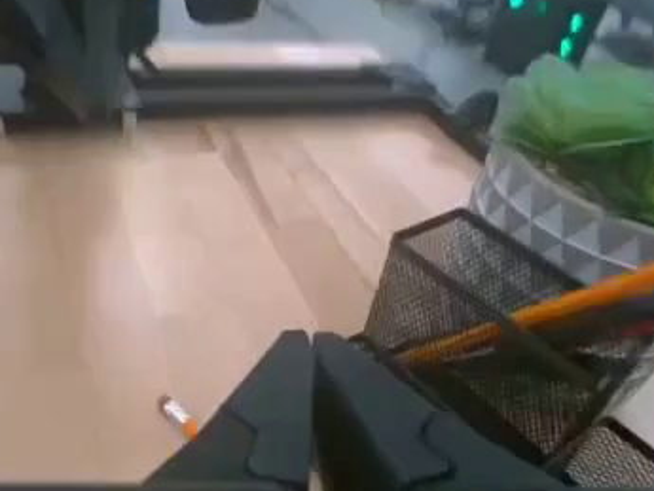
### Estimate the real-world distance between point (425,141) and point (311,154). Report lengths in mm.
129 mm

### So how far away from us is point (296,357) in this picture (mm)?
89 mm

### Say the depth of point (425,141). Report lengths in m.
0.62 m

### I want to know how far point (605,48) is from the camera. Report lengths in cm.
351 cm

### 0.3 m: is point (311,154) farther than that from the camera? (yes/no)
yes

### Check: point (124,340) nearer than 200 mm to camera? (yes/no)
no

